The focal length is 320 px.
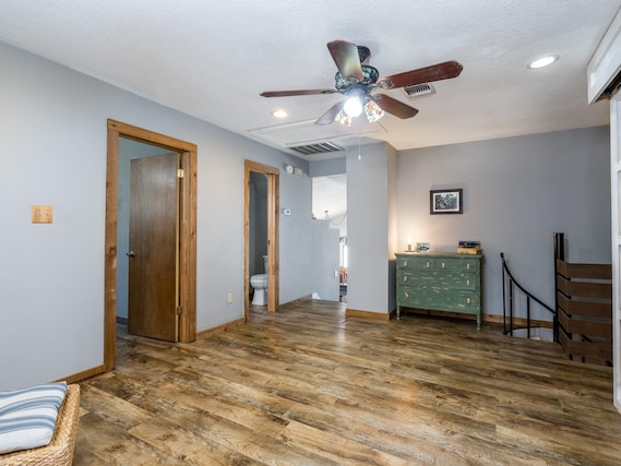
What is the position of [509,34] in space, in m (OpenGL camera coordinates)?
(1.23, 1.24, -1.99)

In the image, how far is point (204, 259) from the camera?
3551 millimetres

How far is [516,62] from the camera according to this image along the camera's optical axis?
233 cm

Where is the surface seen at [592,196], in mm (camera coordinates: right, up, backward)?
(3319, 422, -3788)

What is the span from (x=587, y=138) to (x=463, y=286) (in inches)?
88.8

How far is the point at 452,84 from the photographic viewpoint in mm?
2630

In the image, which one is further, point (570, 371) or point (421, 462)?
point (570, 371)

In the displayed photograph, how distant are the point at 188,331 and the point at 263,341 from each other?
80 centimetres

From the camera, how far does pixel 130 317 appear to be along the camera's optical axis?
369 cm

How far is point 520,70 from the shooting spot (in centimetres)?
243

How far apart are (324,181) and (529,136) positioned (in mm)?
3828

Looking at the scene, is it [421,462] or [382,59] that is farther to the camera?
[382,59]

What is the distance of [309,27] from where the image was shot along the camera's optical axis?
6.29ft

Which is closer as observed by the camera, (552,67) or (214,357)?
(552,67)

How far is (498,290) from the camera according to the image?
4216 millimetres

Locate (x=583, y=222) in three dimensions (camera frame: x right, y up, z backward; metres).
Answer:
(3.25, 0.13, -3.82)

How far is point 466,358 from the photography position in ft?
9.81

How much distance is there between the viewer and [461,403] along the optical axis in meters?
2.19

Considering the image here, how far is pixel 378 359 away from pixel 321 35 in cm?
265

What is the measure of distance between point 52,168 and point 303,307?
11.8ft

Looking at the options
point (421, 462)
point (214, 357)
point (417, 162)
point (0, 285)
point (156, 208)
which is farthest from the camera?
point (417, 162)

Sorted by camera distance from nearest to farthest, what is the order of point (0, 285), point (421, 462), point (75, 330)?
1. point (421, 462)
2. point (0, 285)
3. point (75, 330)

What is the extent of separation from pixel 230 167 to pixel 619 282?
3.69 m
